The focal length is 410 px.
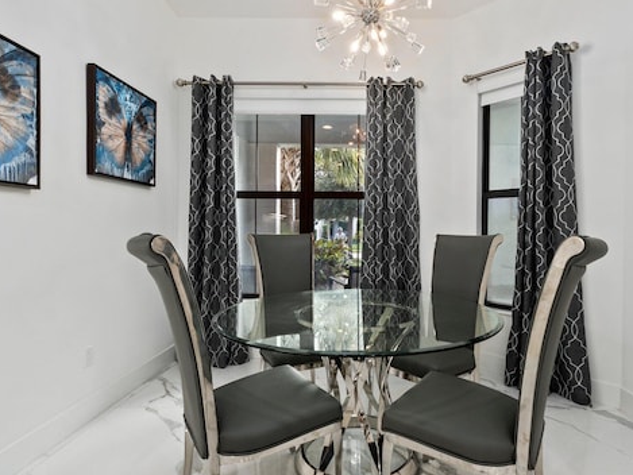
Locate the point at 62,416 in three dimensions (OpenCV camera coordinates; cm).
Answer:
(-125, 89, 218)

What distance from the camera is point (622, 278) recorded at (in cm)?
230

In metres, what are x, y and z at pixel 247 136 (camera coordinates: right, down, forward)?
(-0.57, -0.86, 3.55)

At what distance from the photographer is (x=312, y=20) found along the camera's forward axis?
10.8ft

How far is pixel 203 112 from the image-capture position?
3.27 m

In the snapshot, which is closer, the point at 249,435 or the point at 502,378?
the point at 249,435

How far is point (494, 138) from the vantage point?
3.10 m

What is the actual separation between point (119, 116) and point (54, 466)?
6.22 feet

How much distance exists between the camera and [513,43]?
2.81 meters

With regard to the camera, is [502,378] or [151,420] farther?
[502,378]

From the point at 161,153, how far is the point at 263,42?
3.96ft

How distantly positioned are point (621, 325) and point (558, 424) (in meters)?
0.74

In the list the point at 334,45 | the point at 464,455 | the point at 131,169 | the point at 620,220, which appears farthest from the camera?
the point at 334,45

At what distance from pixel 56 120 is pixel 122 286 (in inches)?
40.9

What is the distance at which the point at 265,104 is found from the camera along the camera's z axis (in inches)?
134

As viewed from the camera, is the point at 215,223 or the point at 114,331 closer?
the point at 114,331

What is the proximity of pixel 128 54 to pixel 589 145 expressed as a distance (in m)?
3.03

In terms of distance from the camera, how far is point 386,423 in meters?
1.43

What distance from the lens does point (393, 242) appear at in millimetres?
3128

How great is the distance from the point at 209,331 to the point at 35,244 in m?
1.39

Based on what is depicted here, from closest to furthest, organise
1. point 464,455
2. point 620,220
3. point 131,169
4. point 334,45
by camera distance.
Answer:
point 464,455
point 620,220
point 131,169
point 334,45

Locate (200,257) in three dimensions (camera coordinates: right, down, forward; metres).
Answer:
(-0.88, 0.15, 3.26)

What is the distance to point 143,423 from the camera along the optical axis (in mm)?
2352
